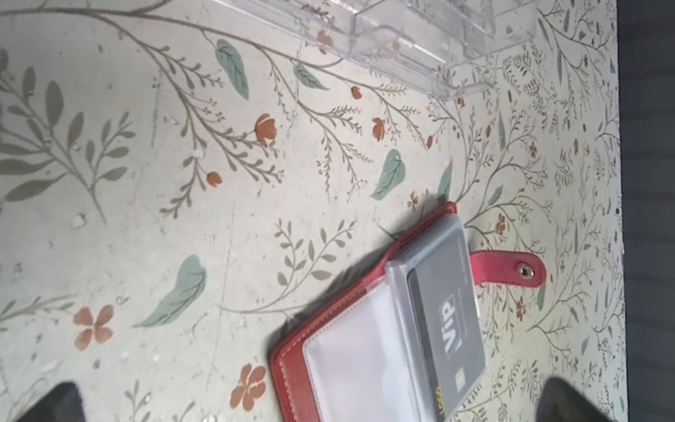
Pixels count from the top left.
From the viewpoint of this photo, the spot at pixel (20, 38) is 113 millimeters away.
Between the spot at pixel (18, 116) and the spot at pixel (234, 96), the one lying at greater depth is the spot at pixel (234, 96).
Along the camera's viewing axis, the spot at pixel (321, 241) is 210 millimeters out.
